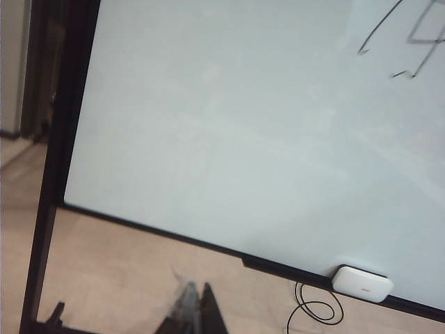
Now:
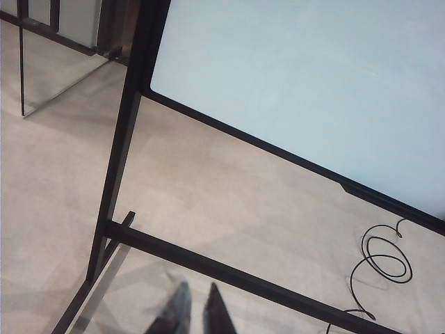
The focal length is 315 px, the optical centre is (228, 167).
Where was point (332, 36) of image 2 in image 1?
[207, 152]
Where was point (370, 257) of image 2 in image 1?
[304, 303]
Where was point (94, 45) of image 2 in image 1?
[18, 130]
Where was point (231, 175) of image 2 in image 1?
[167, 244]
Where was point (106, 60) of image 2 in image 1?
[31, 143]
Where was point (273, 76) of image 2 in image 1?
[169, 182]
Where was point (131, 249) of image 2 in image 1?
out of view
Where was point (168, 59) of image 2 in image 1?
[78, 176]
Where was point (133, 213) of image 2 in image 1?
[62, 304]
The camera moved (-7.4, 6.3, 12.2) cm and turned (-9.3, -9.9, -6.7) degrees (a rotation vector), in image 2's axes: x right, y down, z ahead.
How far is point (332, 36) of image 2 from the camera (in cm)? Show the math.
Same point in image 1: (207, 152)
Lens distortion: small
With the camera's turn undone = (207, 152) rotated by (9.3, 9.9, 6.7) degrees = (267, 101)
Parallax in x = 267 - 332 = -65 px
Pixels from centre = 267 - 228 = 39 px
Depth = (focal length * move right - pixels from centre * move ahead) / parallax = (315 * (-7.4) - 39 * 12.2) / (-65) = (-2331 - 475.8) / (-65) = -2806.8 / (-65) = 43.2 cm
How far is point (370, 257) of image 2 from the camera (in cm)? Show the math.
Same point in image 1: (304, 303)
Lens distortion: small
With the camera's turn undone = (304, 303) rotated by (9.3, 9.9, 6.7) degrees = (345, 262)
Parallax in x = 345 - 370 = -25 px
Pixels from centre = 345 - 228 = 117 px
Depth = (focal length * move right - pixels from centre * move ahead) / parallax = (315 * (-7.4) - 117 * 12.2) / (-25) = (-2331 - 1427.4) / (-25) = -3758.4 / (-25) = 150.3 cm
